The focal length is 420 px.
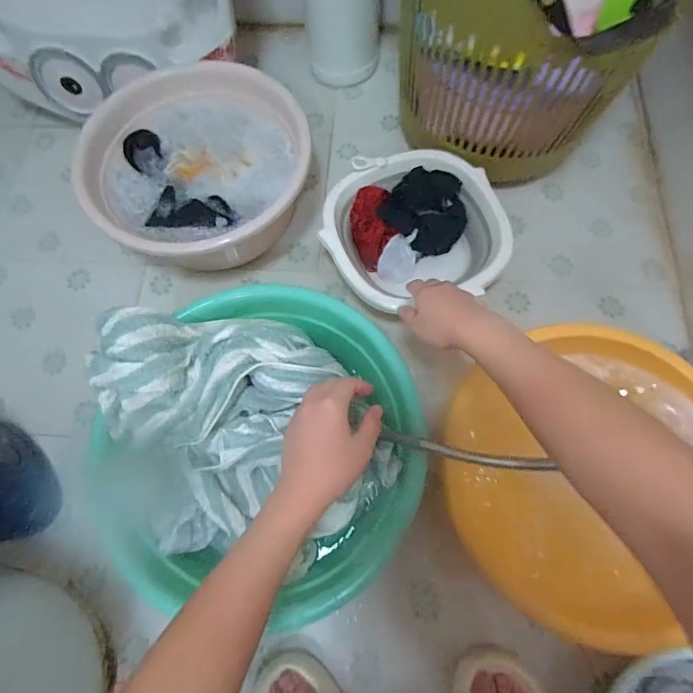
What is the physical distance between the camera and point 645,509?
0.243 metres

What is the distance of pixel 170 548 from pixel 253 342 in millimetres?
248

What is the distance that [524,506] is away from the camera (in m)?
0.543

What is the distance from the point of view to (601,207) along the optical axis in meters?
0.737

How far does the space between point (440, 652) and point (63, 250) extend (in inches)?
34.73

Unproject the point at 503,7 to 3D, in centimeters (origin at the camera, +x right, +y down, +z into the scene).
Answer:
(17.2, -37.0, 46.0)

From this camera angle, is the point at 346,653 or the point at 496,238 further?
the point at 496,238

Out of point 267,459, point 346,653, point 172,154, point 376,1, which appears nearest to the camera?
point 267,459

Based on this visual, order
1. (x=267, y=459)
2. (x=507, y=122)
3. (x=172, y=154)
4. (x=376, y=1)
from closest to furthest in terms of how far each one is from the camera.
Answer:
1. (x=267, y=459)
2. (x=507, y=122)
3. (x=172, y=154)
4. (x=376, y=1)

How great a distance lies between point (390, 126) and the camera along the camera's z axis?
2.695ft

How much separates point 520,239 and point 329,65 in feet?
1.621

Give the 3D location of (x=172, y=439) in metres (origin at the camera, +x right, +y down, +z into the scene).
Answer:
(-0.202, 0.108, 0.488)

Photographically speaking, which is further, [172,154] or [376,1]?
[376,1]

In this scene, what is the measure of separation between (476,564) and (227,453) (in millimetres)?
343

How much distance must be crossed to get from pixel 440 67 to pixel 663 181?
1.492ft

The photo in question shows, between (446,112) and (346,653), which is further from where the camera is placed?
(446,112)

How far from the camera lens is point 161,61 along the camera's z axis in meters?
0.683

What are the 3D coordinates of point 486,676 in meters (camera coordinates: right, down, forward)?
(0.166, 0.389, 0.497)

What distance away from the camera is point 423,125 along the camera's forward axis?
689 mm

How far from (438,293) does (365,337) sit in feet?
0.365

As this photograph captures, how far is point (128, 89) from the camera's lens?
0.708 m

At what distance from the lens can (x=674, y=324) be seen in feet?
2.211

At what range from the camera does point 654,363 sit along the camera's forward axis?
52.5 centimetres
